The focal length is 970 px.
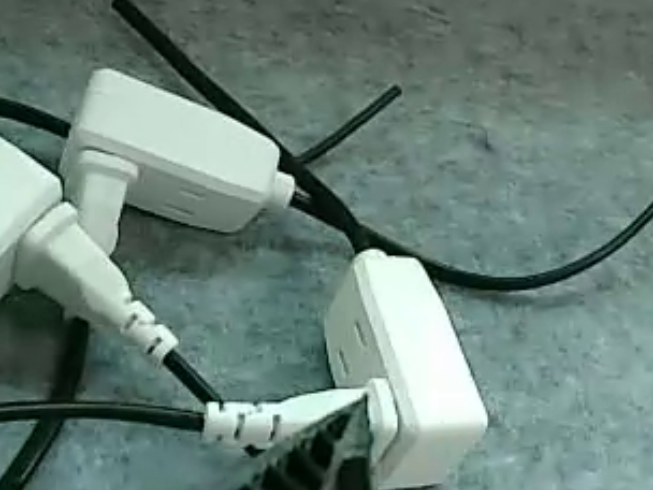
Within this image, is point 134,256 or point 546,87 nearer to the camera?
point 134,256

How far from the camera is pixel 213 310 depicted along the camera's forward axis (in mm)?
283

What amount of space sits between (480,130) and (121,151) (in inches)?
6.47

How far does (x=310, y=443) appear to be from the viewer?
0.397 feet

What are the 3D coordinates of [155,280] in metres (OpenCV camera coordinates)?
(-0.049, 0.010, 0.287)

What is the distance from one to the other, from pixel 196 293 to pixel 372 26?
0.193m

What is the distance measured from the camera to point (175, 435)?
250 millimetres

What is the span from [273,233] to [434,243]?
0.181 feet

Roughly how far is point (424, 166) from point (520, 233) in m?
0.046

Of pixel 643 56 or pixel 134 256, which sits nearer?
pixel 134 256

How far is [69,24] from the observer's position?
1.248ft

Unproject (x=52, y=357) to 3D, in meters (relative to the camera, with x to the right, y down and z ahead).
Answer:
(-0.071, 0.030, 0.261)

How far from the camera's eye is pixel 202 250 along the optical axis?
0.989 feet

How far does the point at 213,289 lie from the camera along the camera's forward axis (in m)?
0.290

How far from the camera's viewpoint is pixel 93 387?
256mm

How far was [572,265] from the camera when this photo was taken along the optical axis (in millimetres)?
327

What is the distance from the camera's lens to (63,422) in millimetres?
240

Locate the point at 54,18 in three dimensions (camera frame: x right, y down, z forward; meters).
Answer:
(-0.100, -0.084, 0.380)

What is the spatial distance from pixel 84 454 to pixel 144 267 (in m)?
0.067

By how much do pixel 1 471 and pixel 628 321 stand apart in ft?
0.645
